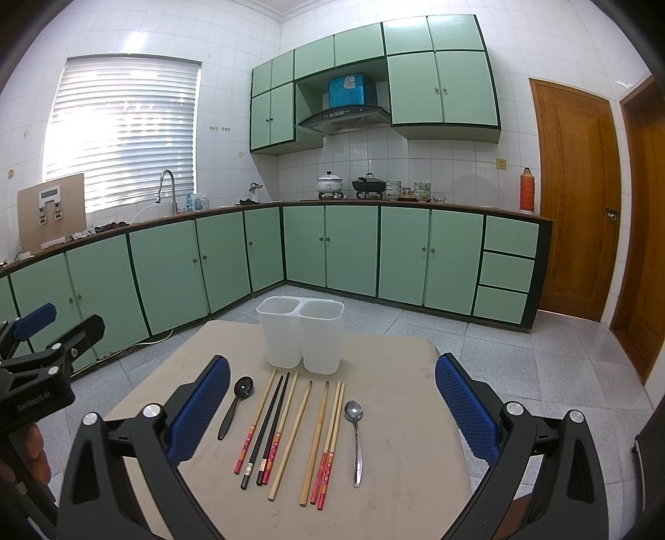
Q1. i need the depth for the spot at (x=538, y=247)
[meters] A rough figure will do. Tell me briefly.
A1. Its depth is about 1.2 m.

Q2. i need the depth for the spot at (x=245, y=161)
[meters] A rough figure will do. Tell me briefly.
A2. Its depth is about 2.3 m.

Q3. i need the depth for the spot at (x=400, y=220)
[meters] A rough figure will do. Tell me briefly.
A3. Its depth is about 1.6 m.

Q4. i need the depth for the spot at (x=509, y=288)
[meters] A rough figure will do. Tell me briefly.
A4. Its depth is about 1.3 m.

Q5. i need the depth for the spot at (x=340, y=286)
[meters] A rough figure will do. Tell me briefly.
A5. Its depth is about 2.1 m.

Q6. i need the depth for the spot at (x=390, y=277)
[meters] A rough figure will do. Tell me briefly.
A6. Its depth is about 1.8 m.

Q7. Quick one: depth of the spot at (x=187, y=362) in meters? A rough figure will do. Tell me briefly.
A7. Depth: 0.5 m.

